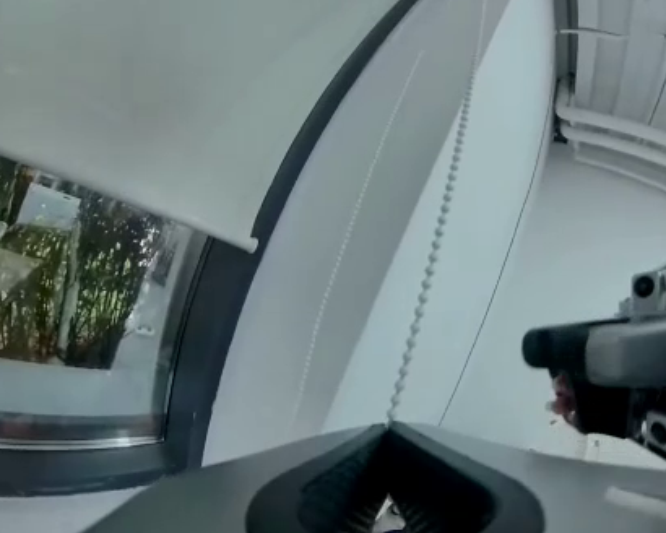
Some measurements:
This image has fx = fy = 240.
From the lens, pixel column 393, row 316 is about 26.9 cm away.
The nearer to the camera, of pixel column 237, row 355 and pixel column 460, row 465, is pixel column 460, row 465.
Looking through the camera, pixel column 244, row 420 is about 33.7 cm away.
